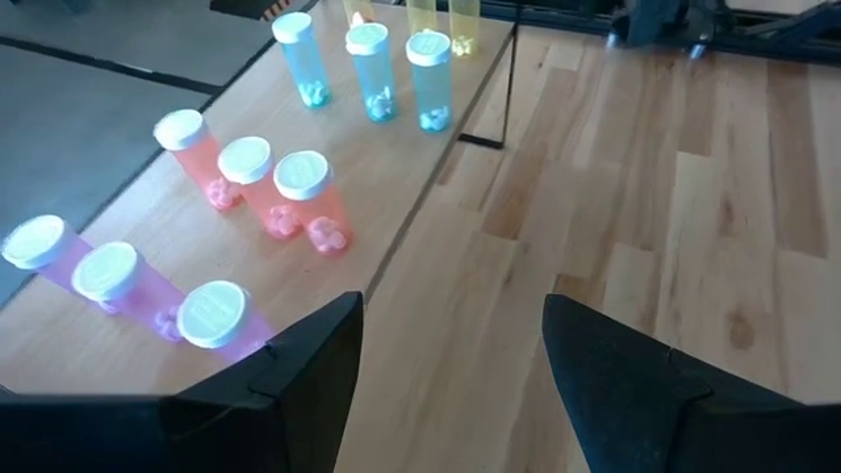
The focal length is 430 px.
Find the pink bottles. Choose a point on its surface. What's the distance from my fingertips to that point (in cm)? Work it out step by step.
Where the fingertips would meet: at (462, 314), depth ≈ 11.0 cm
Pink bottles: at (316, 210), depth ≈ 21.4 cm
Ahead = object depth − fingertip depth = 21.4 − 11.0 = 10.4 cm
Right of the fingertips ≈ -6.4 cm
Down from the fingertips ≈ -3.4 cm
Straight-line distance = √(ahead² + right² + down²) = √(10.4² + (-6.4)² + (-3.4)²) = 12.7 cm
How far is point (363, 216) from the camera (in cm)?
26.1
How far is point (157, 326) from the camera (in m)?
0.217
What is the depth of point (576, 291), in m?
0.377
